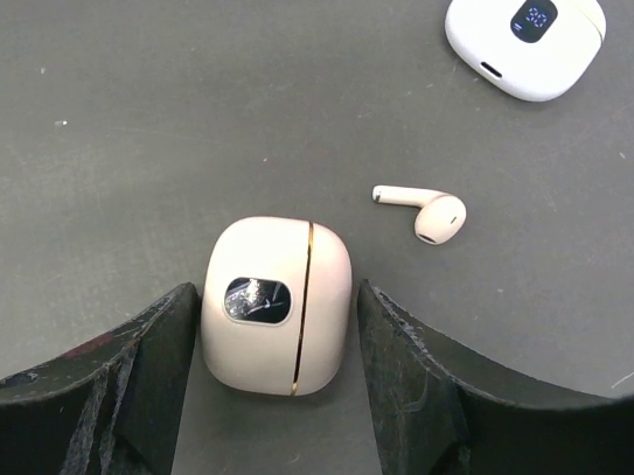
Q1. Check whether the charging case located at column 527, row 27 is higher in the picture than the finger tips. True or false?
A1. true

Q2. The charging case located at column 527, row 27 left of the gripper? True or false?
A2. false

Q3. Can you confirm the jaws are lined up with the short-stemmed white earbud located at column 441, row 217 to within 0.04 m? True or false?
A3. false

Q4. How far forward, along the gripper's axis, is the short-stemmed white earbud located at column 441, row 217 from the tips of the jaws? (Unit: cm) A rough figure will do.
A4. ~2 cm

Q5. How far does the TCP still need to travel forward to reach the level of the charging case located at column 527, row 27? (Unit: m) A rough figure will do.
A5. ~0.07 m

